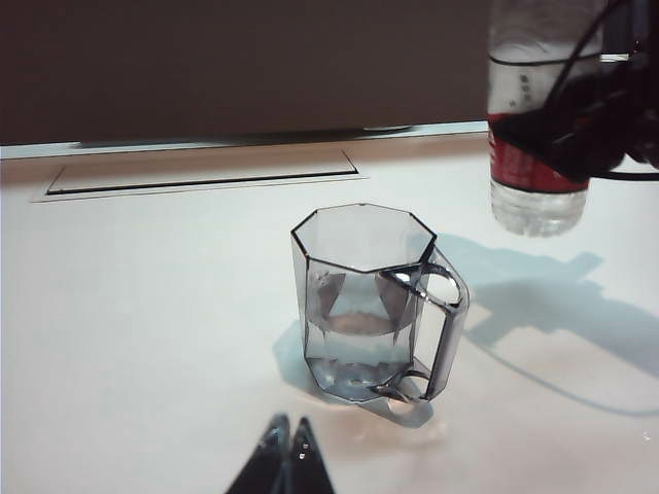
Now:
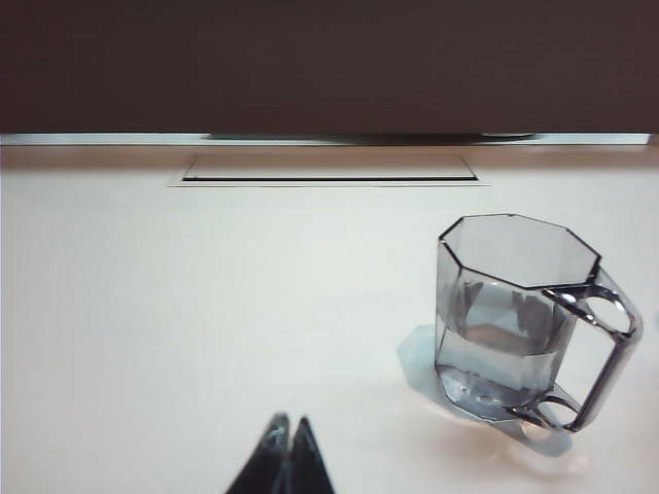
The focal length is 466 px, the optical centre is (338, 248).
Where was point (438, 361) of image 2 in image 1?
[306, 354]
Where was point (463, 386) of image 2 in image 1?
[330, 373]
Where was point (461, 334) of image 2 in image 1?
[323, 325]
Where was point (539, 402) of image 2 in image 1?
[400, 378]
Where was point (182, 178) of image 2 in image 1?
[47, 192]
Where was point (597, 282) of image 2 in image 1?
[431, 260]
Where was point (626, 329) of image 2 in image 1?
[455, 300]
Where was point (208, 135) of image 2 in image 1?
[77, 144]
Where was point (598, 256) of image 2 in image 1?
[434, 236]
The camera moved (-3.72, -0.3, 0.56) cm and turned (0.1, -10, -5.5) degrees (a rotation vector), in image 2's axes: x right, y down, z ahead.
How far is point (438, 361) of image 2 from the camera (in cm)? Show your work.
Match in image 1: (306, 354)
Lens distortion: small
Without the rotation = (306, 354) rotated by (-0.1, 10, 5.5) degrees = (377, 355)
Disparity in x = 377 − 438 = -61 px
Pixels from centre = 377 − 338 = 39 px
Depth = (focal length × move right − pixels from centre × move ahead) / disparity = (466 × (-3.72) − 39 × 0.56) / (-61) = (-1733.52 − 21.84) / (-61) = -1755.36 / (-61) = 28.8 cm
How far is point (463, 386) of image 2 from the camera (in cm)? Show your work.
Match in image 1: (330, 373)
Lens distortion: small
Without the rotation = (330, 373) rotated by (-0.1, 10, 5.5) degrees = (400, 378)
Disparity in x = 400 − 463 = -63 px
Pixels from centre = 400 − 338 = 62 px
Depth = (focal length × move right − pixels from centre × move ahead) / disparity = (466 × (-3.72) − 62 × 0.56) / (-63) = (-1733.52 − 34.72) / (-63) = -1768.24 / (-63) = 28.1 cm
